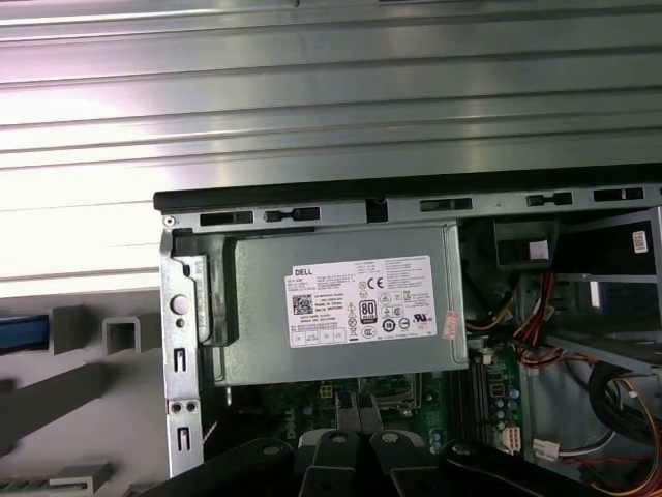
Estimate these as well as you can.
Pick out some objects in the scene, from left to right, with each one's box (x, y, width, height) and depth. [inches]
blue plastic part: [0, 315, 50, 35]; 11.7 in
green motherboard: [251, 348, 270, 104]; 13.7 in

